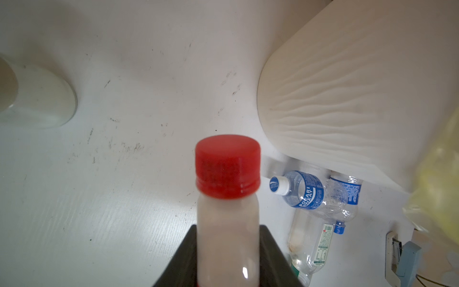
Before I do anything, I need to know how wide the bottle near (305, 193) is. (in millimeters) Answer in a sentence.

The width of the bottle near (305, 193) is 58 mm.

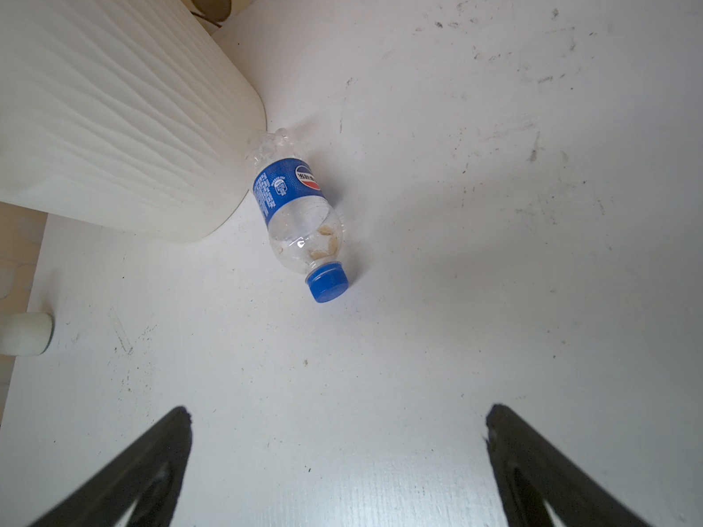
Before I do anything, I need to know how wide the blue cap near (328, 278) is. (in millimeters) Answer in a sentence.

The width of the blue cap near (328, 278) is 29 mm.

